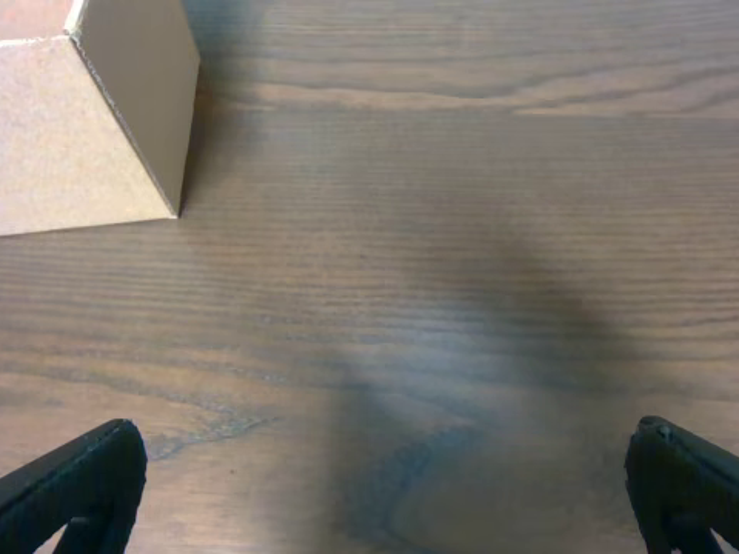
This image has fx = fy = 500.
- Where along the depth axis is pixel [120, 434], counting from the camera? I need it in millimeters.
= 89
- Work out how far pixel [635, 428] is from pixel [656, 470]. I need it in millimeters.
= 117
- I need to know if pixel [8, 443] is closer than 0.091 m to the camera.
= no
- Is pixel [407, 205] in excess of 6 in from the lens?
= yes
